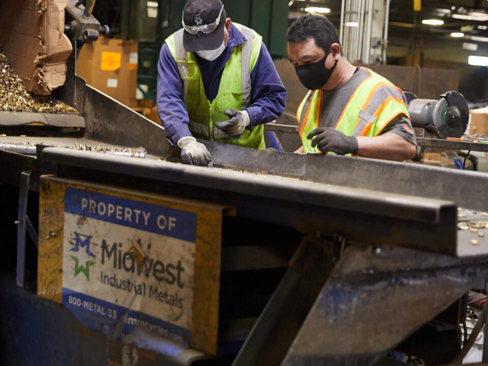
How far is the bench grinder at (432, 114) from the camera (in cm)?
385.5
